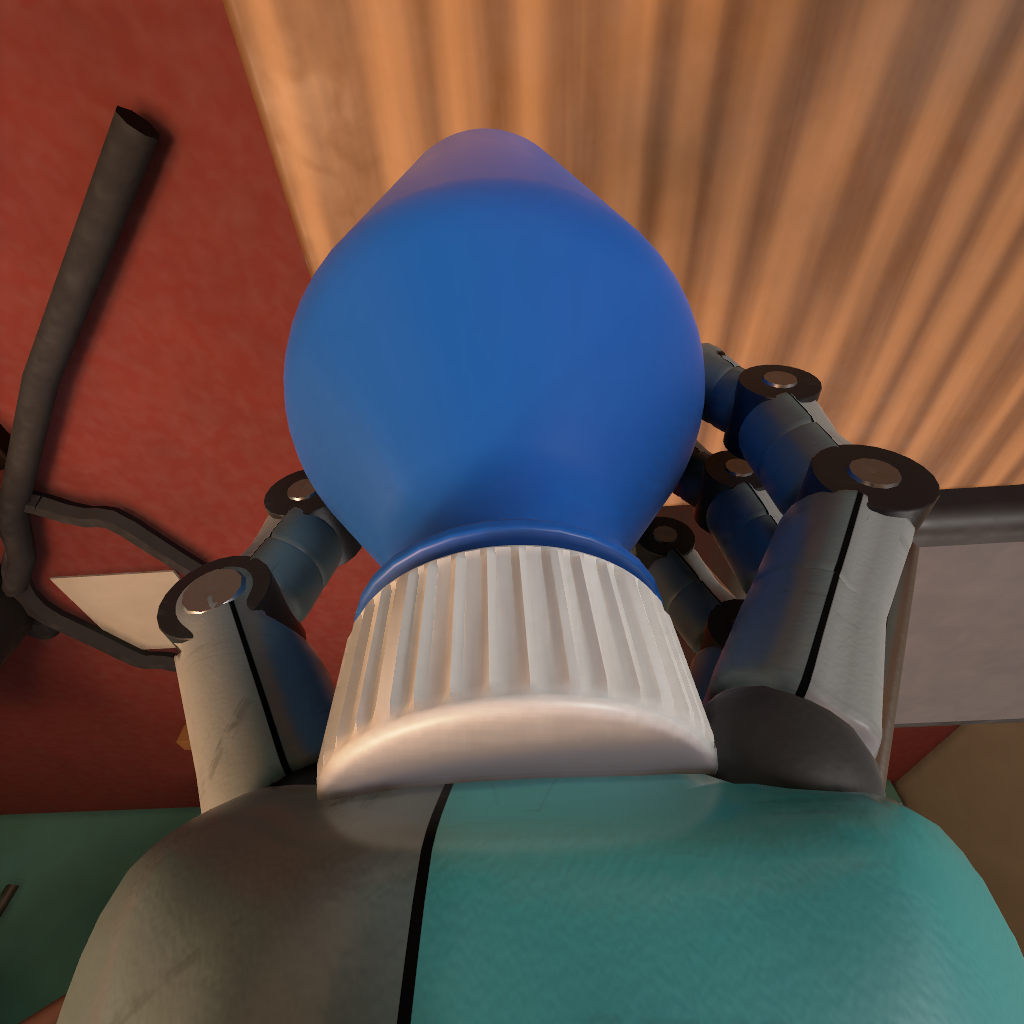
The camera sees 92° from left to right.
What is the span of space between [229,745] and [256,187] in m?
1.258

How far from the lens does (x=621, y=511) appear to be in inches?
2.58

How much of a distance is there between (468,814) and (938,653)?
97.8 centimetres

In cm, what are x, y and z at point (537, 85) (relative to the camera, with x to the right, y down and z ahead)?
(1.6, -26.8, 31.1)

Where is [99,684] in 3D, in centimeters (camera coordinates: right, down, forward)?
(-187.1, 78.2, 224.6)

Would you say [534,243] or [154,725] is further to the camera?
[154,725]

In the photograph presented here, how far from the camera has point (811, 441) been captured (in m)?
0.073

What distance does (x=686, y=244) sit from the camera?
0.372m

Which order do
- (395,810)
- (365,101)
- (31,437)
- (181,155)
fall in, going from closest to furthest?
(395,810), (365,101), (181,155), (31,437)

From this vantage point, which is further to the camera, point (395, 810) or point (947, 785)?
point (947, 785)

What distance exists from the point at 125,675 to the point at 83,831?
6.510ft

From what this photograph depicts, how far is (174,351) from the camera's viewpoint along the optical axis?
1.224 m

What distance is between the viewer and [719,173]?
1.125ft

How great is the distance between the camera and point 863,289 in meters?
0.395

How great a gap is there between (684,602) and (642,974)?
0.268 ft

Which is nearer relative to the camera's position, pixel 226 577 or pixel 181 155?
pixel 226 577

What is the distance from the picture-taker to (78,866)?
10.036 feet

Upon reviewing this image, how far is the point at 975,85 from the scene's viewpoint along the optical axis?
31.4cm

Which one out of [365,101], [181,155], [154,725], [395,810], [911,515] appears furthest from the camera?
[154,725]

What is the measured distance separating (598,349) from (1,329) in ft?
5.622

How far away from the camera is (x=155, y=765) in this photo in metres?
2.831

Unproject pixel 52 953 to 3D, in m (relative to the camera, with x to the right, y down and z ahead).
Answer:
(-2.551, 2.451, 2.749)
